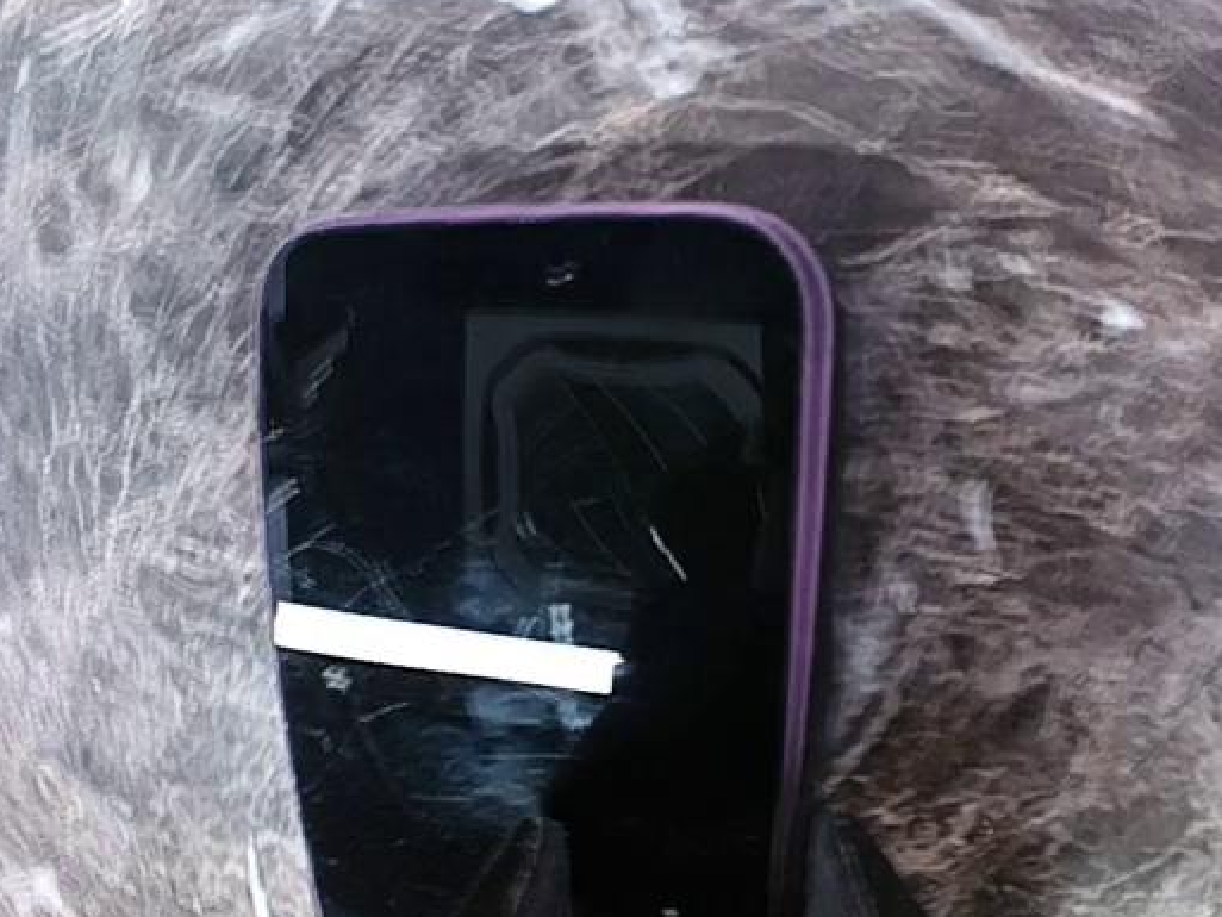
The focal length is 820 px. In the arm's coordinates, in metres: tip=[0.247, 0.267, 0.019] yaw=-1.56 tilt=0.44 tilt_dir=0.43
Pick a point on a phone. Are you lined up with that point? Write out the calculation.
Phone: pixel (546, 418)
Going straight down, the gripper lands at: (688, 851)
Offset right in the picture ≈ -0.014 m
Offset up in the picture ≈ 0.055 m
Picture right, in the arm's axes = (cos(yaw), sin(yaw)) = (cos(-1.56), sin(-1.56)) = (0.011, -1.000)
Picture up, in the arm's axes = (-sin(yaw), cos(yaw)) = (1.000, 0.011)
Move = offset right × picture right + offset up × picture up = -0.014 × (0.011, -1.000) + 0.055 × (1.000, 0.011) = (0.055, 0.015) m
New position = tip + move = (0.247, 0.267) + (0.055, 0.015) = (0.302, 0.282) m
Distance to move = √(0.055² + 0.015²) = 0.057 m
Lined up (within 0.02 m)? 0.057 ≥ 0.02, so no
